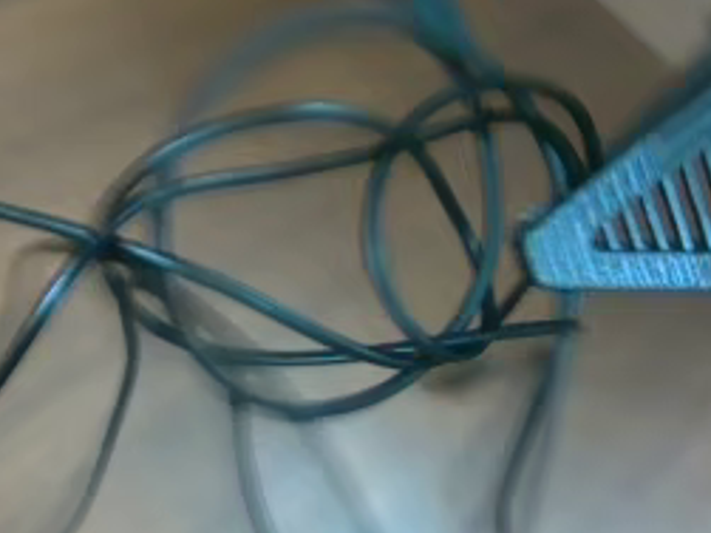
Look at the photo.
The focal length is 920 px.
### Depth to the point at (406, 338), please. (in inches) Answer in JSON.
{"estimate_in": 22.3}

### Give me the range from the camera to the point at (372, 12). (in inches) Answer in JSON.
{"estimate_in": 29.0}

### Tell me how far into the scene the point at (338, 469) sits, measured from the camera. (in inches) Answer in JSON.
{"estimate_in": 19.6}

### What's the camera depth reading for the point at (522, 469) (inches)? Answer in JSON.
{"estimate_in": 22.1}

